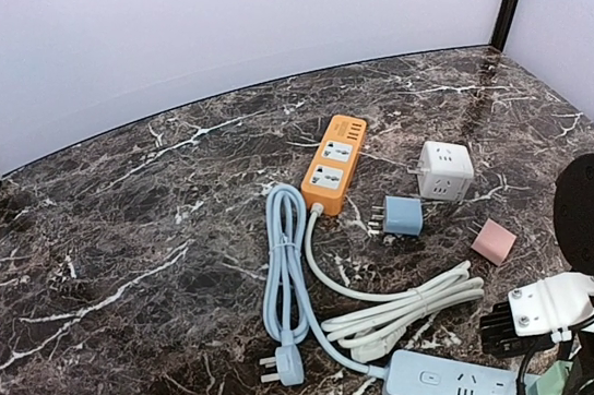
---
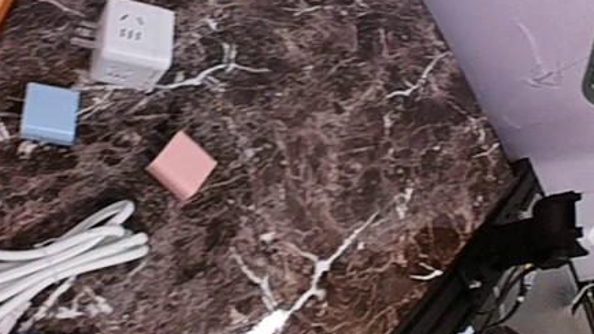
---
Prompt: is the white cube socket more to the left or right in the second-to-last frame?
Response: Right.

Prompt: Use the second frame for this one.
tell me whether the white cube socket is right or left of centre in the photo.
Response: Left.

